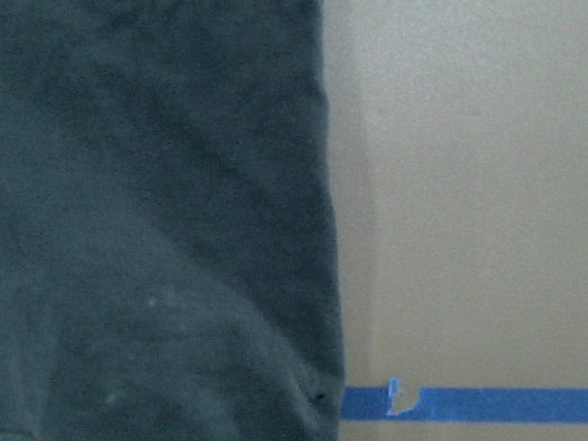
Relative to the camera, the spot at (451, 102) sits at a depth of 17.5 centimetres.
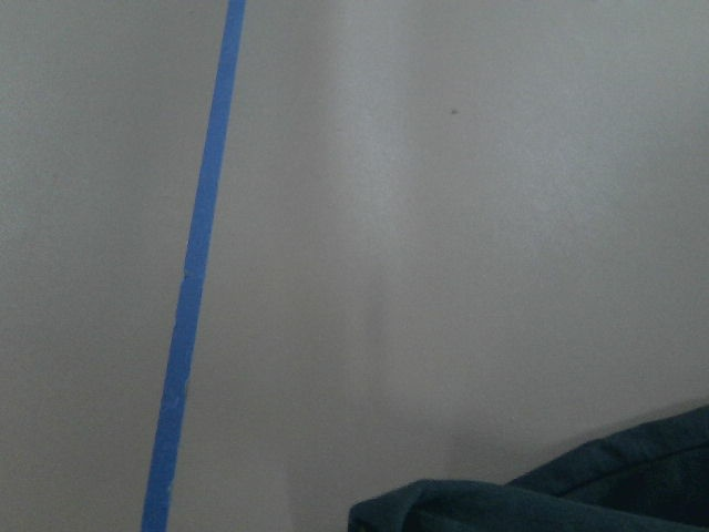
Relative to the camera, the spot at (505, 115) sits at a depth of 27.0 centimetres.
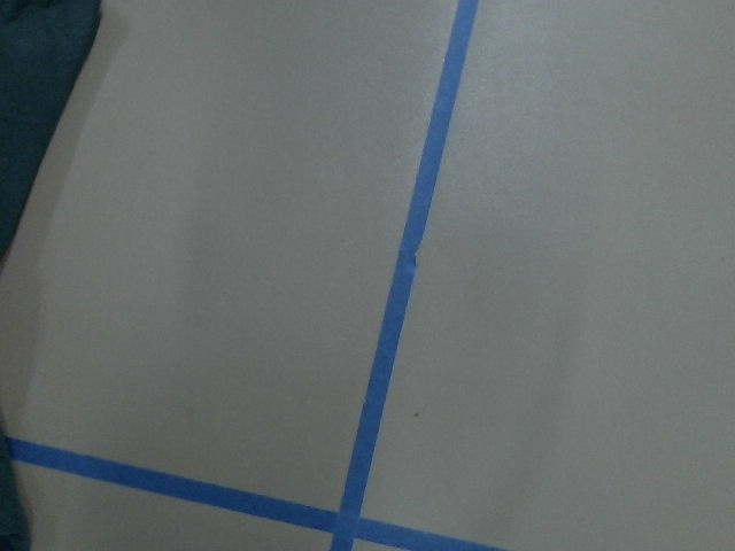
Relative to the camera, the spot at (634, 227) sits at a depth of 26.7 centimetres.
